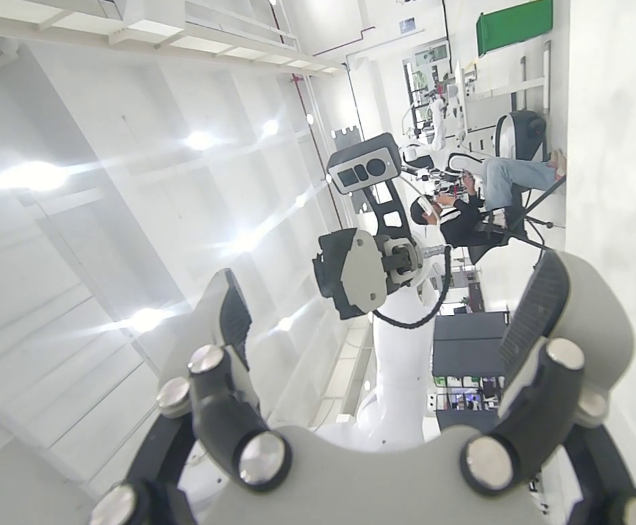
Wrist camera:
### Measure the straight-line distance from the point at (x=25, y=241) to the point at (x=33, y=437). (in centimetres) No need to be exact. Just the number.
226

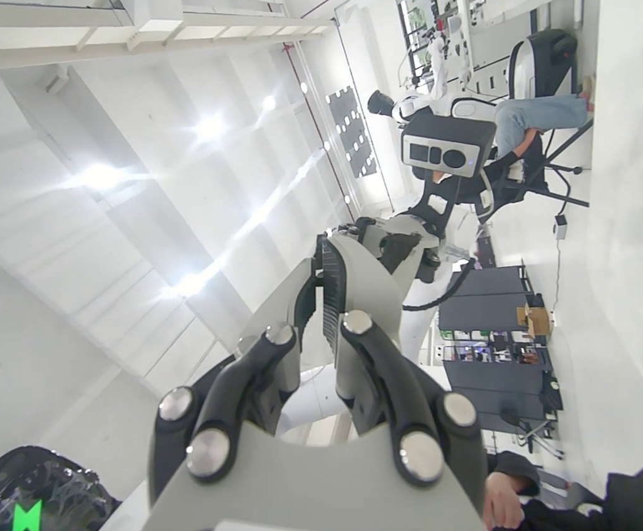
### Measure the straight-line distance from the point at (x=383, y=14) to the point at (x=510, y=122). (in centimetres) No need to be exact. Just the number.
557

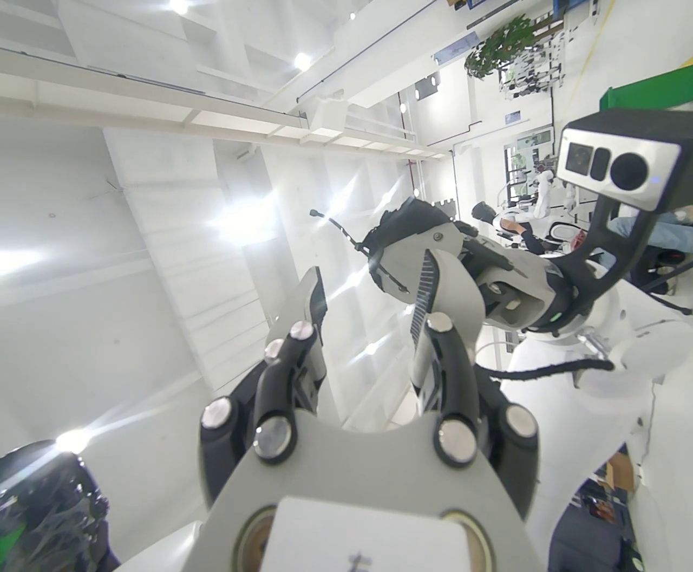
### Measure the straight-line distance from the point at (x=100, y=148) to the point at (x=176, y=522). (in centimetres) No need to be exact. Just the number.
579

